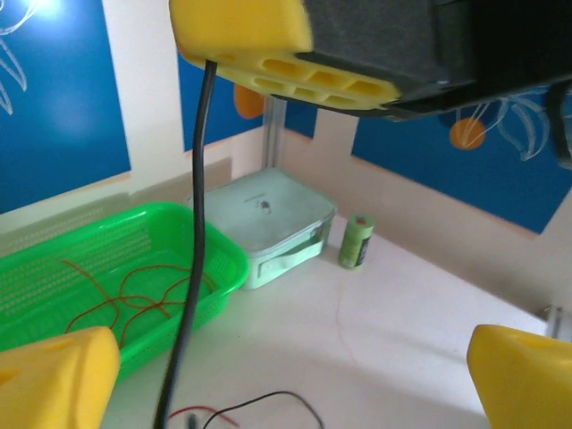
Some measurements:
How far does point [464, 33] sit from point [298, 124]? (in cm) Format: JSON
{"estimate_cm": 83.5}
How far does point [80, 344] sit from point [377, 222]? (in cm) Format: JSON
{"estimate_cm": 82.4}
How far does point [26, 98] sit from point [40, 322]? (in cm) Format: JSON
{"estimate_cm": 33.2}
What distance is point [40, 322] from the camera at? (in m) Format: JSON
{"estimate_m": 0.531}
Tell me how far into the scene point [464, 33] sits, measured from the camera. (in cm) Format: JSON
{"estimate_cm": 8.8}
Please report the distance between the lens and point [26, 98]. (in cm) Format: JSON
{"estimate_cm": 50.1}
